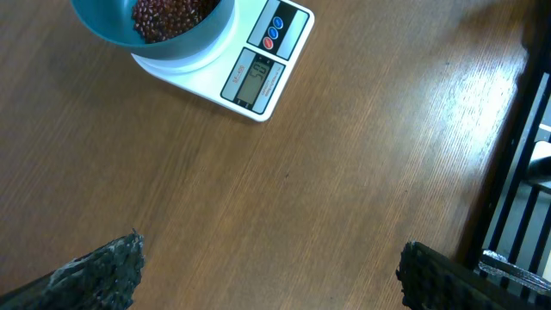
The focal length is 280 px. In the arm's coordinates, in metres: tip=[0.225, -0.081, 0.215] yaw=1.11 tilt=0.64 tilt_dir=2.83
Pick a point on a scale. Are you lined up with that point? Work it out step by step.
Scale: pixel (236, 73)
Spot straight below the gripper: (296, 219)
Gap right in the picture ≈ -0.069 m
Gap up in the picture ≈ 0.169 m
Picture right, in the arm's axes = (cos(yaw), sin(yaw)) = (cos(1.11), sin(1.11)) = (0.445, 0.896)
Picture up, in the arm's axes = (-sin(yaw), cos(yaw)) = (-0.896, 0.445)
Move = gap right * picture right + gap up * picture up = -0.069 * (0.445, 0.896) + 0.169 * (-0.896, 0.445) = (-0.182, 0.013) m
Goal = tip + move = (0.225, -0.081) + (-0.182, 0.013) = (0.043, -0.068) m
Length of the move = sqrt((-0.182)^2 + 0.013^2) = 0.182 m
Lined up (within 0.02 m)? 0.182 >= 0.02, so no
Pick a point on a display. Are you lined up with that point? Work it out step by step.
Display: pixel (253, 83)
Spot straight below the gripper: (296, 219)
Gap right in the picture ≈ -0.049 m
Gap up in the picture ≈ 0.157 m
Picture right, in the arm's axes = (cos(yaw), sin(yaw)) = (cos(1.11), sin(1.11)) = (0.445, 0.896)
Picture up, in the arm's axes = (-sin(yaw), cos(yaw)) = (-0.896, 0.445)
Move = gap right * picture right + gap up * picture up = -0.049 * (0.445, 0.896) + 0.157 * (-0.896, 0.445) = (-0.162, 0.026) m
Goal = tip + move = (0.225, -0.081) + (-0.162, 0.026) = (0.063, -0.055) m
Length of the move = sqrt((-0.162)^2 + 0.026^2) = 0.164 m
Lined up (within 0.02 m)? 0.164 >= 0.02, so no
